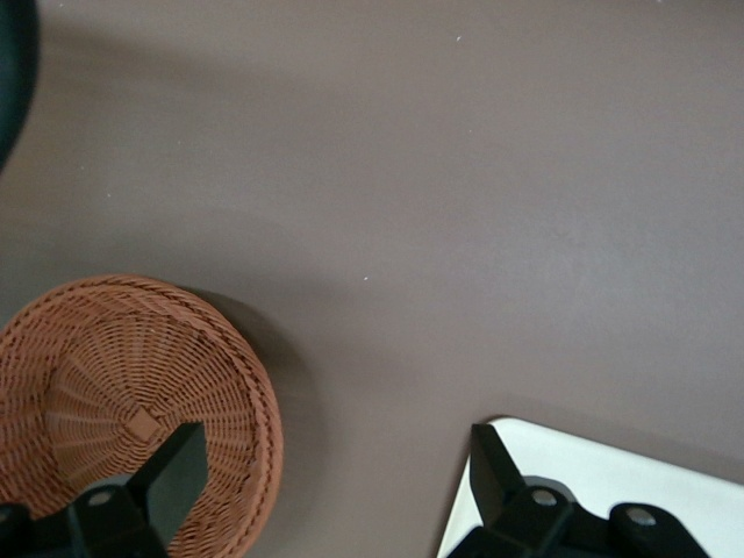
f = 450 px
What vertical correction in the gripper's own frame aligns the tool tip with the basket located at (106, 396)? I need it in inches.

The gripper should go 3.9 inches down.

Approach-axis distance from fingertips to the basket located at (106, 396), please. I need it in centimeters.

That'd be 25.9 centimeters.

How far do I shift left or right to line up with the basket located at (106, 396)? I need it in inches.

From here, 9.7 inches left.

